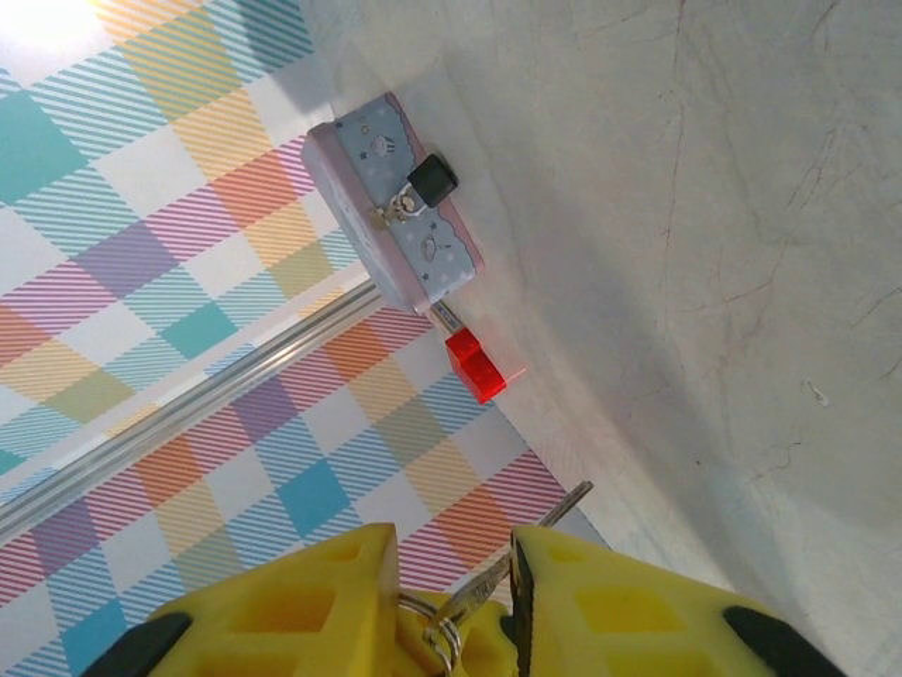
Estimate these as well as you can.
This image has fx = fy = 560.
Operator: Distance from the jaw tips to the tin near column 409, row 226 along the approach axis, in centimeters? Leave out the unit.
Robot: 38.5
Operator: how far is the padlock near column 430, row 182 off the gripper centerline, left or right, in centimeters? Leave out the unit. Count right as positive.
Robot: -1.4
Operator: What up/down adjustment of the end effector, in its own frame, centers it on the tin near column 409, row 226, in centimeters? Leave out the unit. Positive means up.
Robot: -4.5
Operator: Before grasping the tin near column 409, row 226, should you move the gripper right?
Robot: No
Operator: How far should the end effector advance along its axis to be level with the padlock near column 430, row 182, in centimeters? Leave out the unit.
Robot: 37.2
